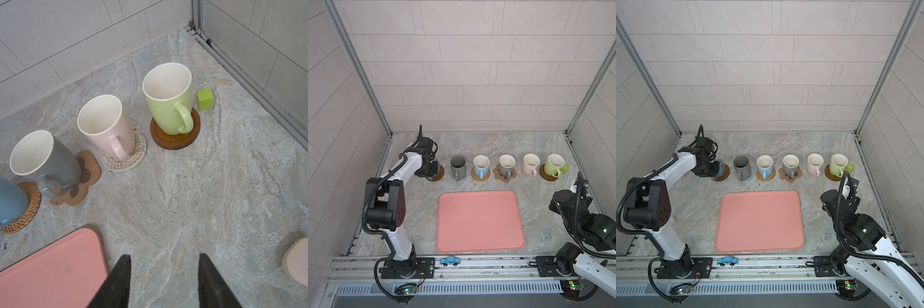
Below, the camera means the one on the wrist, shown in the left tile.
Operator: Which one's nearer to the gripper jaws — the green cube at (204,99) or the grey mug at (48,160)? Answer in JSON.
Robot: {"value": "grey mug"}
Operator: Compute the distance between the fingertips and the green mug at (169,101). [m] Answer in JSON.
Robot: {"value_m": 0.226}
